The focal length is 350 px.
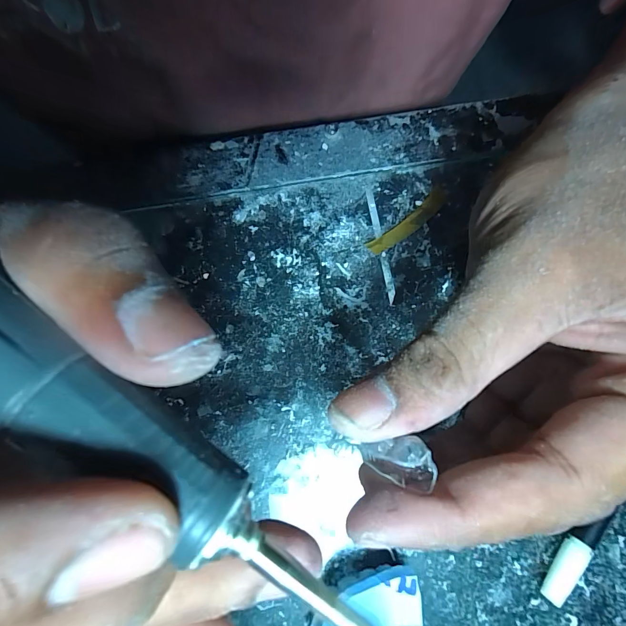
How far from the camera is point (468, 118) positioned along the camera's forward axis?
0.192 meters

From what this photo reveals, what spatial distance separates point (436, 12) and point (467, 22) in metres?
0.027

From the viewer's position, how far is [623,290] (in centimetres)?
8.2

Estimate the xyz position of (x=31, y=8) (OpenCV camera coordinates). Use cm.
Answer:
(-13.0, -14.0, 16.3)

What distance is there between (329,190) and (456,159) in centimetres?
7.0

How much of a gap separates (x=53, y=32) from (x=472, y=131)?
8.54 inches

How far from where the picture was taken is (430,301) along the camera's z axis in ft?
0.557

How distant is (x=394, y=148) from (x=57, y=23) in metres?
0.173

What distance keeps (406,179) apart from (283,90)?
0.092 m

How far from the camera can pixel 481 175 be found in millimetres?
183

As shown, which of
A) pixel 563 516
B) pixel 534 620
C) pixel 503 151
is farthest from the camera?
pixel 503 151

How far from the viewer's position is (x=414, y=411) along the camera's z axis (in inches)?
3.27

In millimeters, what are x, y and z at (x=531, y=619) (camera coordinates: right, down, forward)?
(88, 123, 142)

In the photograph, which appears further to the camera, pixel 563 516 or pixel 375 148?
pixel 375 148

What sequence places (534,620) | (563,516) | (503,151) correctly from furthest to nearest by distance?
(503,151), (534,620), (563,516)

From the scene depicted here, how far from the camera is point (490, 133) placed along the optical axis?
190 millimetres

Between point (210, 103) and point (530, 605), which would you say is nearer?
point (530, 605)

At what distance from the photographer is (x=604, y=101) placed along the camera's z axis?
4.40 inches

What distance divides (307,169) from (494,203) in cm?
11.1

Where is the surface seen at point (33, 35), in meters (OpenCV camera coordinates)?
(-0.141, -0.140, 0.178)

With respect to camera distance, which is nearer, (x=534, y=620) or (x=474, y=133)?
(x=534, y=620)

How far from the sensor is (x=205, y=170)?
0.187 m

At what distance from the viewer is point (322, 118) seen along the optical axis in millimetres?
224
